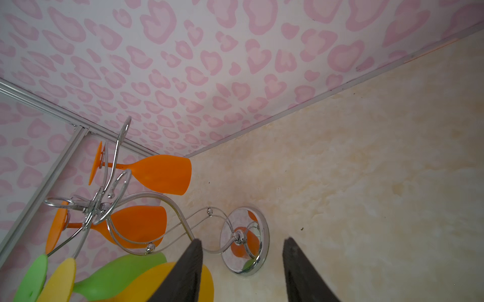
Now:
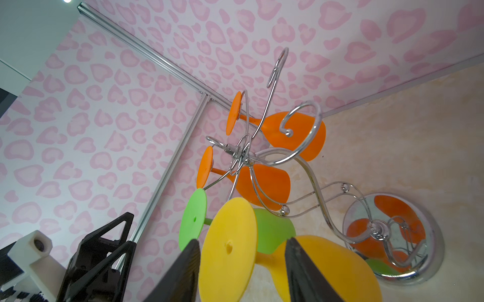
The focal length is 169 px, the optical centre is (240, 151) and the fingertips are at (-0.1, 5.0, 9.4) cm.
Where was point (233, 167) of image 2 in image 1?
[88, 221]
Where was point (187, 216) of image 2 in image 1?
[22, 293]
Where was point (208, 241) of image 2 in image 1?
out of view
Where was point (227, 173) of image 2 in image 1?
[82, 228]
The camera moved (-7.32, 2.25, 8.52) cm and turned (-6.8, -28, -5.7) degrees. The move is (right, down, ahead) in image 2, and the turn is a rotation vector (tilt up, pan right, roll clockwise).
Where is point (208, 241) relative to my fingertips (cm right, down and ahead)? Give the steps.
Same point in image 1: out of view, so can't triangulate
Depth ≈ 16.0 cm
Right of the camera ≈ -3.0 cm
Down from the camera ≈ 8.0 cm
From the fingertips = (right, down, depth) - fingertips = (-3.0, 8.0, 16.0) - (-0.1, 5.0, 9.4) = (-2.9, 3.0, 6.6) cm
Between the fingers? no
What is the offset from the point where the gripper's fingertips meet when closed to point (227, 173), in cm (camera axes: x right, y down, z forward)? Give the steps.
Same point in image 1: (82, 228)
Lens distortion: small
With the camera's turn undone = (82, 228) rotated by (6.8, 28, 5.7) degrees = (193, 181)
Disparity in x = 193 - 227 = -34 px
Pixels from centre = 193 - 240 = -47 px
Depth = (focal length × move right - pixels from centre × move ahead) / disparity = (169 × (-7.32) - (-47) × 8.52) / (-34) = (-1237.08 - (-400.44)) / (-34) = -836.64 / (-34) = 24.6 cm
Right of the camera ≈ -1.9 cm
Down from the camera ≈ 3.0 cm
From the fingertips = (right, down, depth) - fingertips = (-1.9, 3.0, 24.6) - (-0.1, 5.0, 9.4) = (-1.8, -2.0, 15.2) cm
Between the fingers? no
